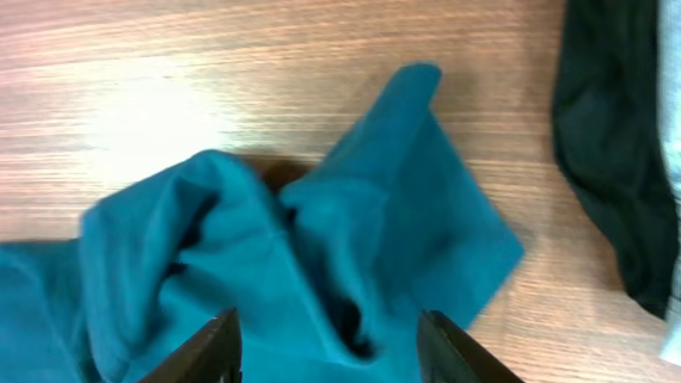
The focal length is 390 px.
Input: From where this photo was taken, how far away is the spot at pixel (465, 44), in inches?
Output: 8.5 in
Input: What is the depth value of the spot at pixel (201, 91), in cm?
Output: 25.8 cm
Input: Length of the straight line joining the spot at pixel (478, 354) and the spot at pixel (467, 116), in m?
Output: 0.174 m
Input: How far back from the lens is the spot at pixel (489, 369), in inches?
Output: 2.5 in
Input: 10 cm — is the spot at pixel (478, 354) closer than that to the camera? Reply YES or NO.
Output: YES
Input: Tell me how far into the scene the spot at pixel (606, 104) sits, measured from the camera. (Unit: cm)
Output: 17.7 cm
